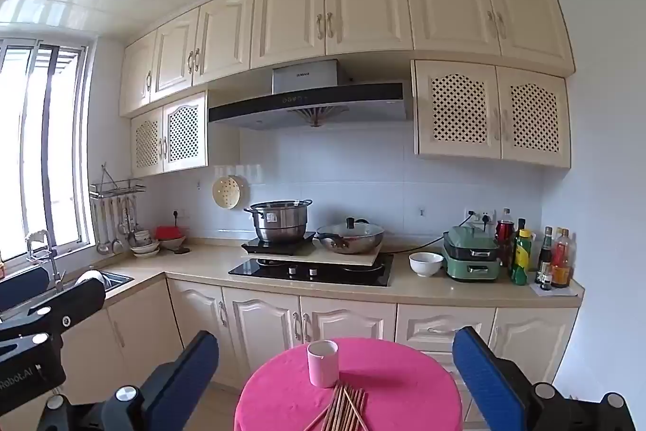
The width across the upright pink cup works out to 7.8 cm.
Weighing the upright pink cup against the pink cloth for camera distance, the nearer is the pink cloth.
